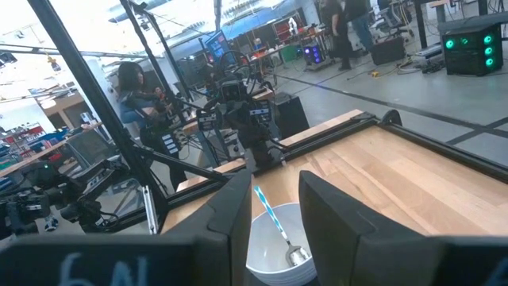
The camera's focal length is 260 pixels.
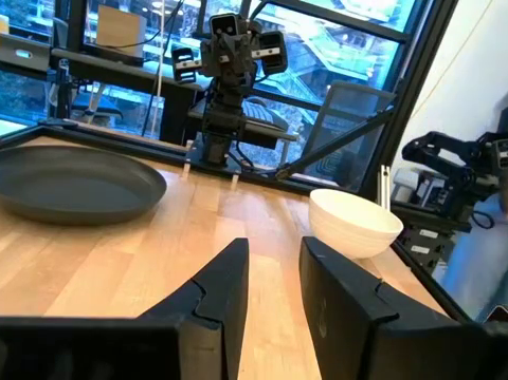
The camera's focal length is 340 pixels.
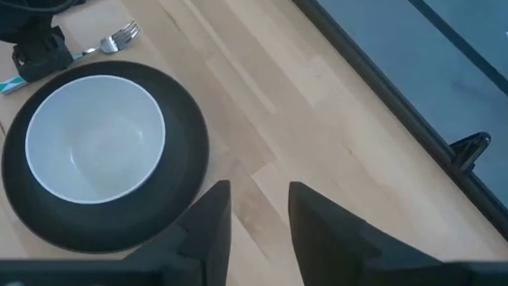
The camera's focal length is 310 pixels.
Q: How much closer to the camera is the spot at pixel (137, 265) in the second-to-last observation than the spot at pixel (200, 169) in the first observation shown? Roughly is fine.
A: 45 centimeters
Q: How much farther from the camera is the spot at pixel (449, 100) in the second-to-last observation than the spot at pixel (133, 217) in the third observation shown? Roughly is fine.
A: 280 centimeters
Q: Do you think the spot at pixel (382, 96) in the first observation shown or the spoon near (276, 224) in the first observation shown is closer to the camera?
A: The spoon near (276, 224) in the first observation shown
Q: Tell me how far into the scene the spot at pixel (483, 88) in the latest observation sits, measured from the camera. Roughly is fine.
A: 161 centimeters
